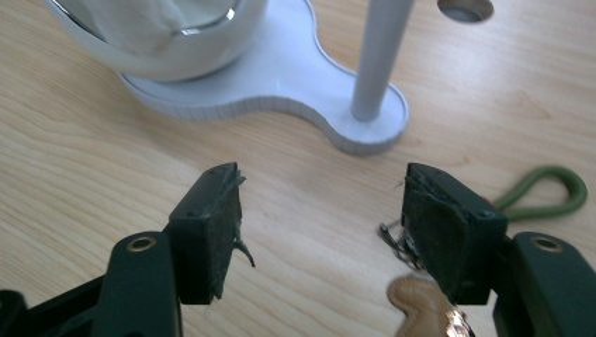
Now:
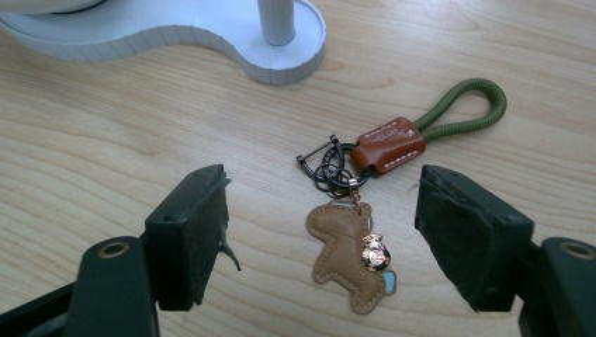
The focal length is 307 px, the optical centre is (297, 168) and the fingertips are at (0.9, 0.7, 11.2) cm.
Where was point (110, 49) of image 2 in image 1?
[214, 112]
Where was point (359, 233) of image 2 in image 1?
[441, 308]
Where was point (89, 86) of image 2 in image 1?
[190, 141]
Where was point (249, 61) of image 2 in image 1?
[338, 132]
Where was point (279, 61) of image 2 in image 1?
[364, 134]
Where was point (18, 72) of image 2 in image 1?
[135, 125]
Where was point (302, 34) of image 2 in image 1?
[387, 112]
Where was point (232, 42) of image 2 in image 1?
[324, 115]
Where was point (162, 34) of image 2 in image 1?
[260, 102]
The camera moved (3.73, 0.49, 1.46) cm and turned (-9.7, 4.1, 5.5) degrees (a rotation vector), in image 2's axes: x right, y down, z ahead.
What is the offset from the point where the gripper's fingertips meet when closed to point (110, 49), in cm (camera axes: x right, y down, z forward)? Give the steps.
Match in image 1: (214, 112)
Lens distortion: small
Without the rotation = (214, 112) rotated by (9.7, -4.1, -5.5) degrees = (178, 64)
Shift in x = 178 - 110 = 68 px
Pixels from centre = 178 - 297 = -119 px
Depth = (focal length * move right - pixels from centre * move ahead) / shift = (307 * 3.73 - (-119) * 1.46) / 68 = (1145.11 - (-173.74)) / 68 = 1318.85 / 68 = 19.4 cm
Right of the camera: about -12.0 cm
Down from the camera: about -7.6 cm
Offset = (right, down, depth) - fingertips = (-12.0, -7.6, 19.4) - (0.9, 0.7, 11.2) = (-12.9, -8.3, 8.2) cm
Between the fingers? no
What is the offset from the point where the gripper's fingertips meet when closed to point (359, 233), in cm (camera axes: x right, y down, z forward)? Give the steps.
Match in image 1: (441, 308)
Lens distortion: small
Without the rotation = (441, 308) rotated by (9.7, -4.1, -5.5) degrees = (417, 234)
Shift in x = 417 - 359 = 58 px
Pixels from centre = 417 - 297 = 120 px
Depth = (focal length * move right - pixels from centre * move ahead) / shift = (307 * 3.73 - 120 * 1.46) / 58 = (1145.11 - 175.2) / 58 = 969.91 / 58 = 16.7 cm
Right of the camera = (x - centre x) * depth / focal length = (359 - 297) * 16.7 / 307 = 3.4 cm
Down from the camera = (y - centre y) * depth / focal length = (233 - 168) * 16.7 / 307 = 3.5 cm
Offset = (right, down, depth) - fingertips = (3.4, 3.5, 16.7) - (0.9, 0.7, 11.2) = (2.5, 2.8, 5.5) cm
Between the fingers? no
